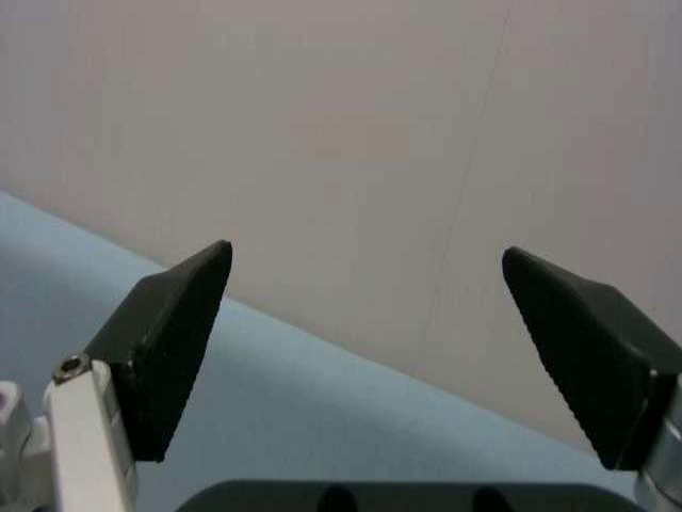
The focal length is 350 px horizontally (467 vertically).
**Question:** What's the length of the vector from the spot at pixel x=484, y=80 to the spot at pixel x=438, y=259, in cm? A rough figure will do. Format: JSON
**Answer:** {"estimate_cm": 21}

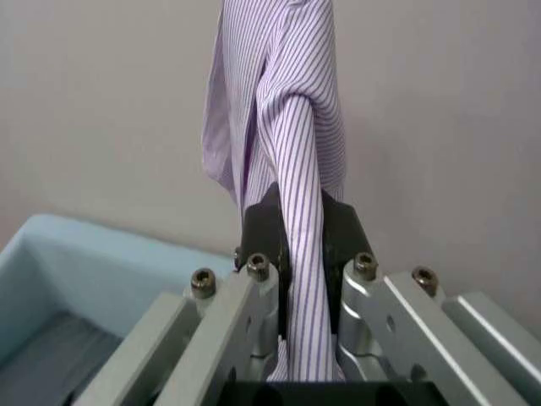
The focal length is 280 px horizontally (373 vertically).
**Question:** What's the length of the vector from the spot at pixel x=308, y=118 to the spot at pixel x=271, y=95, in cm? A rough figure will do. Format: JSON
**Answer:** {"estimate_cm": 2}

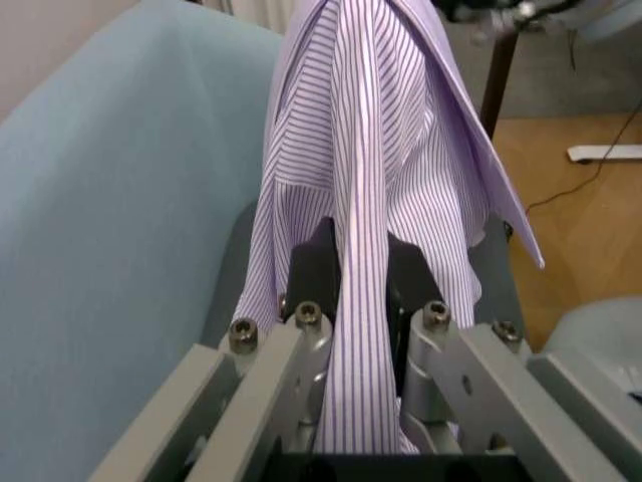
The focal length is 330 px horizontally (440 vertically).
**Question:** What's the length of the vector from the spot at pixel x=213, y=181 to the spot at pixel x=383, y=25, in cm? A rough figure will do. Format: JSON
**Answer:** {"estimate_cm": 62}

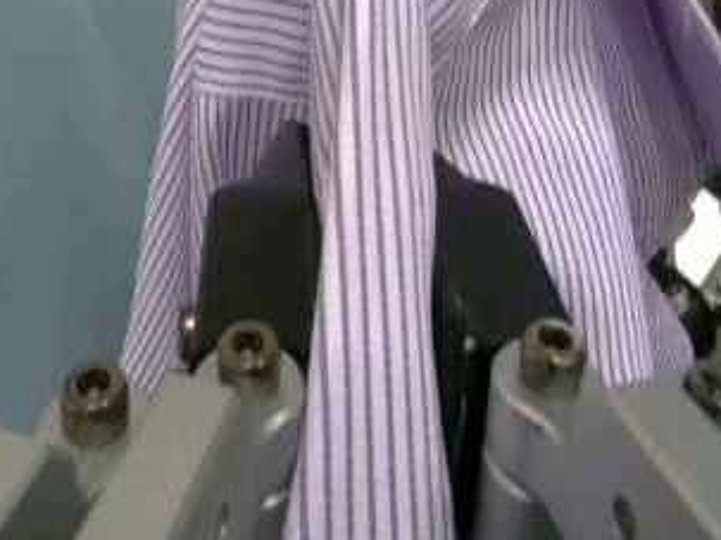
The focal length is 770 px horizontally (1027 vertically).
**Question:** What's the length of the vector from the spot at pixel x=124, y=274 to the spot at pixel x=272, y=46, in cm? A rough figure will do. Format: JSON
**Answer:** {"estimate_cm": 65}

